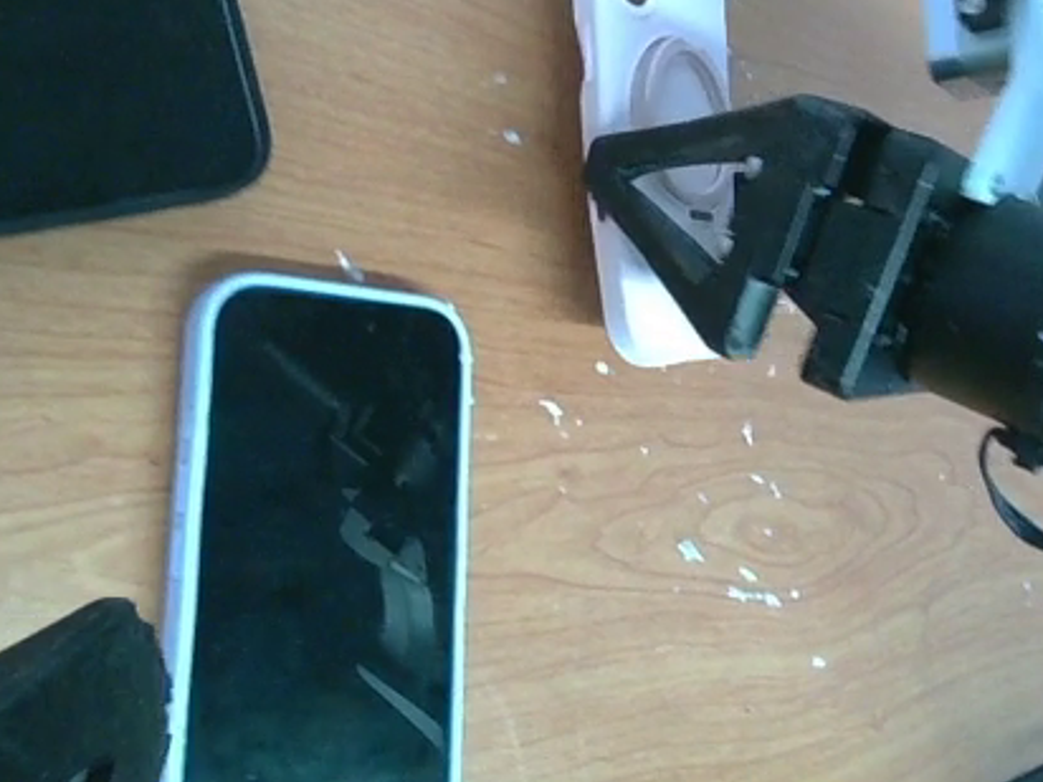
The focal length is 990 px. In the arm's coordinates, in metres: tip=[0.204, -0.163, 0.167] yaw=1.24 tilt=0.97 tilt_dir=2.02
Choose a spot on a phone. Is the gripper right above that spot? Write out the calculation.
Phone: pixel (315, 573)
Going straight down, the gripper lands at: (59, 561)
Gap right in the picture ≈ 0.053 m
Gap up in the picture ≈ -0.005 m
Picture right, in the arm's axes = (cos(yaw), sin(yaw)) = (cos(1.24), sin(1.24)) = (0.325, 0.946)
Picture up, in the arm's axes = (-sin(yaw), cos(yaw)) = (-0.946, 0.325)
Move = gap right × picture right + gap up × picture up = 0.053 × (0.325, 0.946) + (-0.005) × (-0.946, 0.325) = (0.022, 0.049) m
New position = tip + move = (0.204, -0.163) + (0.022, 0.049) = (0.226, -0.114) m
Distance to move = √(0.022² + 0.049²) = 0.054 m
Lined up (within 0.02 m)? 0.054 ≥ 0.02, so no
